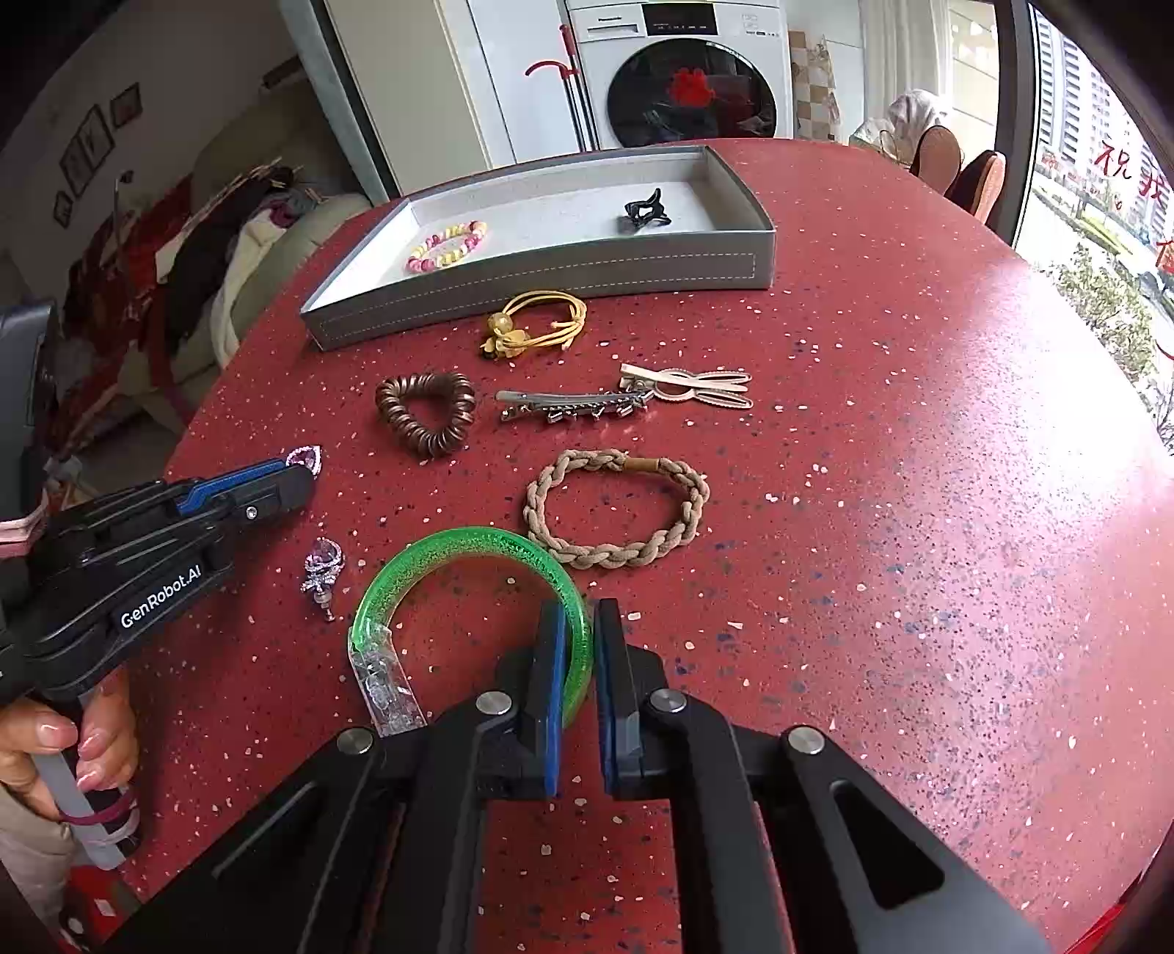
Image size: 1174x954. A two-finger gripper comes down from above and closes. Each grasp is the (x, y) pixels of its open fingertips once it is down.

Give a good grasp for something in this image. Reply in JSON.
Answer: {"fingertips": [[285, 601], [382, 566]]}

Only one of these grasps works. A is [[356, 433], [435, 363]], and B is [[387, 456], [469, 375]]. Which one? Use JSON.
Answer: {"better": "B", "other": "slips"}

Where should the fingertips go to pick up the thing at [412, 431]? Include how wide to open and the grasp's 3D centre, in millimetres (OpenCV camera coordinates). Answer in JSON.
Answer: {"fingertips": [[386, 461], [476, 375]], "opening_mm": 58, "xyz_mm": [-64, -38, 194]}

